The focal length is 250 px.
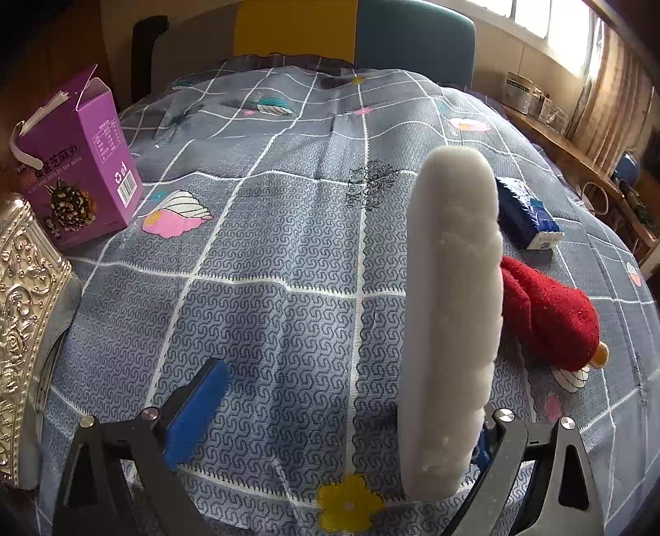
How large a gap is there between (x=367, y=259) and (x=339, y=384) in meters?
0.075

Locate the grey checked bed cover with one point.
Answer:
[264, 264]

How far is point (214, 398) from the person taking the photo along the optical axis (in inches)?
3.60

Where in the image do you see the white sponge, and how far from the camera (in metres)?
[452,313], 0.057 metres

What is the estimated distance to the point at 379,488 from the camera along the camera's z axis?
8.1cm

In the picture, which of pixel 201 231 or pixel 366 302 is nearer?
pixel 366 302

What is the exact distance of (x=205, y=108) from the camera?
304mm

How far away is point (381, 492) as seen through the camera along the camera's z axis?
0.079 meters

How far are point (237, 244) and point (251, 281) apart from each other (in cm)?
3.3

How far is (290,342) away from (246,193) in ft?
0.412

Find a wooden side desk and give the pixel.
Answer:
(557, 140)

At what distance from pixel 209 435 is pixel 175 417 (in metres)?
0.034

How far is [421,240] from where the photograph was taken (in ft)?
0.209

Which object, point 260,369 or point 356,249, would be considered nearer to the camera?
point 260,369

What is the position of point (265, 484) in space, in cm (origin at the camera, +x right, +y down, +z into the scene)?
(-2.6, 8.2, 8.0)

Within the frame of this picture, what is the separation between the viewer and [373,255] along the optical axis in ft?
0.496

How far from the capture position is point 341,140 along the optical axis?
0.236 m

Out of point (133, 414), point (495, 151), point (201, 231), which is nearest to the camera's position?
point (133, 414)

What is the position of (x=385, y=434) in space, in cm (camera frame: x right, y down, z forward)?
(2.5, 6.4, 9.5)

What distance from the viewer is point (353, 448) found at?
92 millimetres
